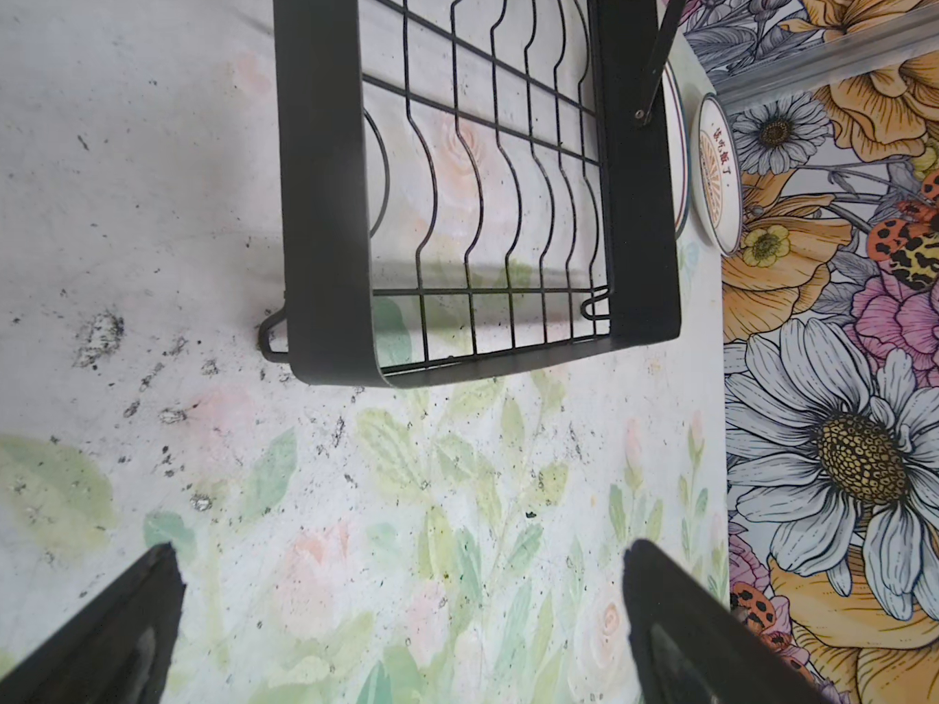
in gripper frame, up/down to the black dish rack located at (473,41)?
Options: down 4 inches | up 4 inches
up 4 inches
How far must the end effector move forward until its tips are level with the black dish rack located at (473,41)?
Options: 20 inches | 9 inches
9 inches
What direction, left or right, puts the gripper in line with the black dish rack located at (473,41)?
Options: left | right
right
